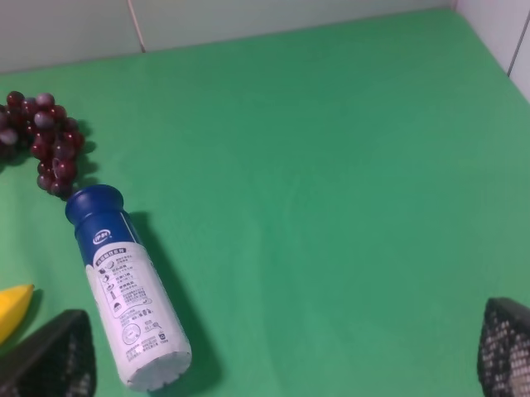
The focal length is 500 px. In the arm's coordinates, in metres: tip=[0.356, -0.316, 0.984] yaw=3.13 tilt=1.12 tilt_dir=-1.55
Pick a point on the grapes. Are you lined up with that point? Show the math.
Grapes: at (43, 141)
Going straight down, the gripper lands: below the picture
Error right in the picture: about -0.229 m
Error up in the picture: about 0.307 m
Picture right, in the arm's axes = (cos(yaw), sin(yaw)) = (cos(3.13), sin(3.13)) = (-1.000, 0.012)
Picture up, in the arm's axes = (-sin(yaw), cos(yaw)) = (-0.012, -1.000)
Move = error right * picture right + error up * picture up = -0.229 * (-1.000, 0.012) + 0.307 * (-0.012, -1.000) = (0.225, -0.310) m
Goal = tip + move = (0.356, -0.316) + (0.225, -0.310) = (0.581, -0.626) m
Length of the move = sqrt(0.225^2 + (-0.310)^2) = 0.383 m
Lined up (within 0.02 m)? 0.383 >= 0.02, so no
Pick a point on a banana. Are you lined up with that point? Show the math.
Banana: at (12, 310)
Going straight down, the gripper lands: below the picture
Error right in the picture: about -0.211 m
Error up in the picture: about 0.137 m
Picture right, in the arm's axes = (cos(yaw), sin(yaw)) = (cos(3.13), sin(3.13)) = (-1.000, 0.012)
Picture up, in the arm's axes = (-sin(yaw), cos(yaw)) = (-0.012, -1.000)
Move = error right * picture right + error up * picture up = -0.211 * (-1.000, 0.012) + 0.137 * (-0.012, -1.000) = (0.209, -0.140) m
Goal = tip + move = (0.356, -0.316) + (0.209, -0.140) = (0.565, -0.456) m
Length of the move = sqrt(0.209^2 + (-0.140)^2) = 0.252 m
Lined up (within 0.02 m)? 0.252 >= 0.02, so no
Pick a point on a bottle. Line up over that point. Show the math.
Bottle: at (126, 292)
Going straight down, the gripper lands: below the picture
Error right in the picture: about -0.116 m
Error up in the picture: about 0.132 m
Picture right, in the arm's axes = (cos(yaw), sin(yaw)) = (cos(3.13), sin(3.13)) = (-1.000, 0.012)
Picture up, in the arm's axes = (-sin(yaw), cos(yaw)) = (-0.012, -1.000)
Move = error right * picture right + error up * picture up = -0.116 * (-1.000, 0.012) + 0.132 * (-0.012, -1.000) = (0.114, -0.133) m
Goal = tip + move = (0.356, -0.316) + (0.114, -0.133) = (0.470, -0.449) m
Length of the move = sqrt(0.114^2 + (-0.133)^2) = 0.175 m
Lined up before the move (within 0.02 m)? 0.175 >= 0.02, so no
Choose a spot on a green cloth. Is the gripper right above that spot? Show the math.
Green cloth: at (331, 206)
Going straight down, the gripper lands: below the picture
Error right in the picture: about 0.039 m
Error up in the picture: about 0.236 m
Picture right, in the arm's axes = (cos(yaw), sin(yaw)) = (cos(3.13), sin(3.13)) = (-1.000, 0.012)
Picture up, in the arm's axes = (-sin(yaw), cos(yaw)) = (-0.012, -1.000)
Move = error right * picture right + error up * picture up = 0.039 * (-1.000, 0.012) + 0.236 * (-0.012, -1.000) = (-0.042, -0.236) m
Goal = tip + move = (0.356, -0.316) + (-0.042, -0.236) = (0.314, -0.552) m
Length of the move = sqrt((-0.042)^2 + (-0.236)^2) = 0.240 m
Lined up (within 0.02 m)? 0.240 >= 0.02, so no
